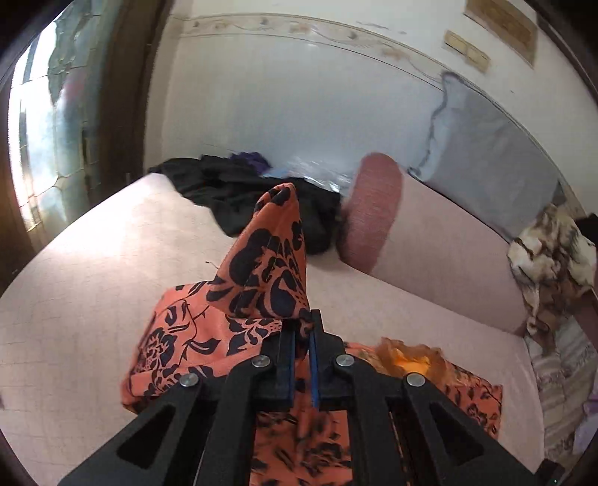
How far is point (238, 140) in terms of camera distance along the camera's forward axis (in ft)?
2.374

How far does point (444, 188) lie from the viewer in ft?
1.667

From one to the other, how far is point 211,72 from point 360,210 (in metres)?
0.731

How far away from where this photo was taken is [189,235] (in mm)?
382

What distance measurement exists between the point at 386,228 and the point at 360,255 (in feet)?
0.285

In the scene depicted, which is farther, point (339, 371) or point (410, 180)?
point (410, 180)

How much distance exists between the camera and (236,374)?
0.228 ft

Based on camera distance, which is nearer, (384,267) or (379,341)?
(379,341)

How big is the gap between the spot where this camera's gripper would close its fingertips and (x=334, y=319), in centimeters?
24.1

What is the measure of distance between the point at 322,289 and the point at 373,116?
547 millimetres

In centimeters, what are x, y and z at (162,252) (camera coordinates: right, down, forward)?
(-22.8, -0.8, 33.6)

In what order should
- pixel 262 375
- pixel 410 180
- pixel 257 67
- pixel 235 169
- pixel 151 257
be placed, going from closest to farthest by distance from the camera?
1. pixel 262 375
2. pixel 151 257
3. pixel 235 169
4. pixel 410 180
5. pixel 257 67

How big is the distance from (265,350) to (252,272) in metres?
0.033

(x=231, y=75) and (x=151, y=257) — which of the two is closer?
(x=151, y=257)

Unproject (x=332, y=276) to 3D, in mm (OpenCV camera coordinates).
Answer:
(66, 37, 435)

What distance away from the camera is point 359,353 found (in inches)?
10.80

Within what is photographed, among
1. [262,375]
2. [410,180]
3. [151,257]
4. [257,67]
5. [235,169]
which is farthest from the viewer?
[257,67]

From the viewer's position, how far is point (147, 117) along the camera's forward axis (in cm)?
62.6

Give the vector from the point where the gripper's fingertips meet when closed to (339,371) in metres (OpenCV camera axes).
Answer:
(0.015, 0.006, -0.058)

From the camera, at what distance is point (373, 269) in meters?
0.512

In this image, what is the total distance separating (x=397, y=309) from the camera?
0.419 m

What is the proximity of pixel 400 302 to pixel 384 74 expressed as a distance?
2.110 feet

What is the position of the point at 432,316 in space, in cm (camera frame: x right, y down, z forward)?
(29.7, 13.2, 43.3)

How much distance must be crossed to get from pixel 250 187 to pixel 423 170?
1.503 feet

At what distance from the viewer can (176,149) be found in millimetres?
803

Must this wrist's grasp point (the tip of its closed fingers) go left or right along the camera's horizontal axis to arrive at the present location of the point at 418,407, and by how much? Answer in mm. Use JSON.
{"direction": "right", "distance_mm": 37}

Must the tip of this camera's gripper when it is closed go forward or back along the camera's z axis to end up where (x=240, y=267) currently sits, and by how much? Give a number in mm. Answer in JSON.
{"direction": "back", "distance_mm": 48}
